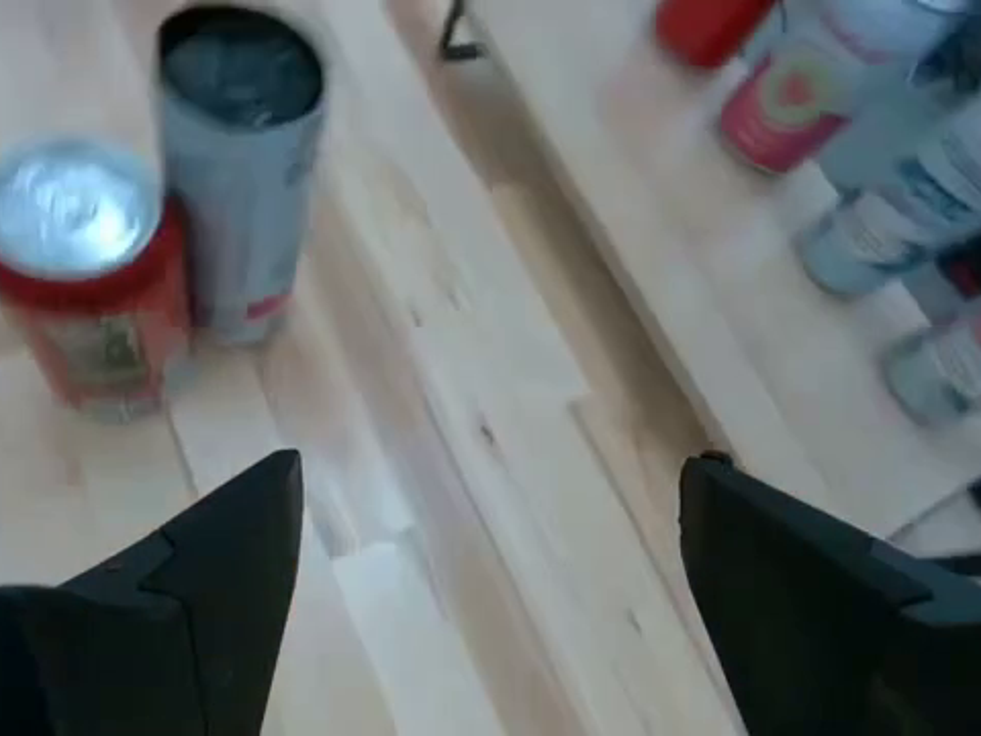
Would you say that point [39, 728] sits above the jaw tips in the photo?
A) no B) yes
A
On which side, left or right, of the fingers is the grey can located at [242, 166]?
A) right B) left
B
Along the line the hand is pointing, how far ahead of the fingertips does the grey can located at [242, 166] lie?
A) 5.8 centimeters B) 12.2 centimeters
B
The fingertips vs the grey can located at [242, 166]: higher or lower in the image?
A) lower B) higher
A
